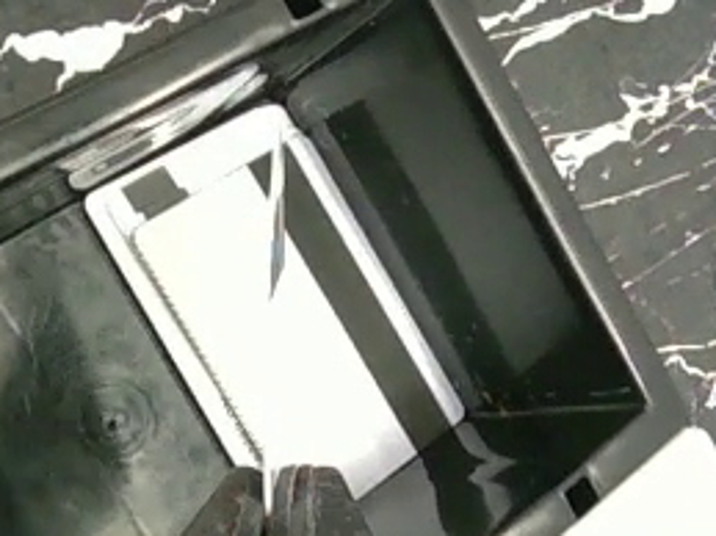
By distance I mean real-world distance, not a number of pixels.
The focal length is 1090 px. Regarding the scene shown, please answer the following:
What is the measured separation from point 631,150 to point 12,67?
0.604ft

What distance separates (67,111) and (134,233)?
7.9 centimetres

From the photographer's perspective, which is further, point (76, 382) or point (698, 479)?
point (76, 382)

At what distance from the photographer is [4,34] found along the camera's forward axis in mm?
260

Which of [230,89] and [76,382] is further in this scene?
[76,382]

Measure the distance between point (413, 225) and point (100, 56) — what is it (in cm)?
8.7

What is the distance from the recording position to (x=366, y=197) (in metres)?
0.278

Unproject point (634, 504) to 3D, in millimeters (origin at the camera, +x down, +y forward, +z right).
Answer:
(49, 223, 57)

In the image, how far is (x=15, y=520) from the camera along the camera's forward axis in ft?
0.794

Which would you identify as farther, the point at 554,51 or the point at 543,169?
the point at 554,51

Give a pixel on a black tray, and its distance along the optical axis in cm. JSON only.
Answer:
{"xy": [142, 75], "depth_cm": 19.0}

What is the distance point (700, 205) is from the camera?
13.70 inches

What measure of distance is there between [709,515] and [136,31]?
0.177 metres

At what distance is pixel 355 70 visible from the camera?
253mm

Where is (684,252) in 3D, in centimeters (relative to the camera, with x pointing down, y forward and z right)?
(-0.4, 34.2, 10.1)

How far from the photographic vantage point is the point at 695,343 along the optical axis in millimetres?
339

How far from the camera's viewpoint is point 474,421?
282 mm

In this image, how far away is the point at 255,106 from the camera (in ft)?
0.919
